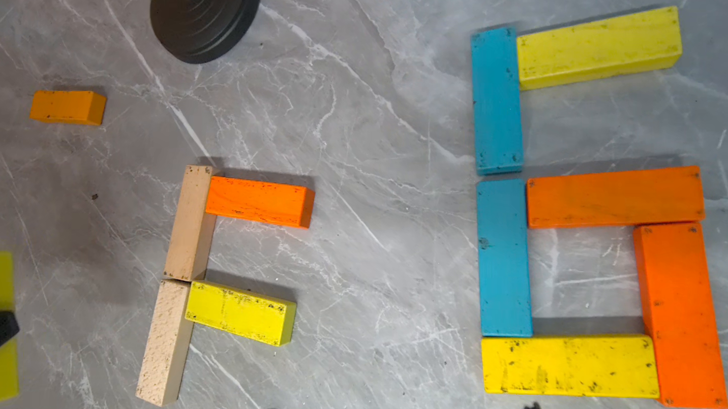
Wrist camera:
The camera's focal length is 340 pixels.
**the short orange bar at (262, 201), width
No need to be exact.**
29 millimeters

**How far apart, point to point, are the orange block at (672, 265) and the short orange bar at (262, 201)? No need to be exact.**
272 millimeters

**Which of the short orange bar at (262, 201) and the orange block at (672, 265) is the camera farther from?**
the short orange bar

**Let me know the depth of the yellow wooden bar at (632, 43). No need to be exact.**
206 millimeters

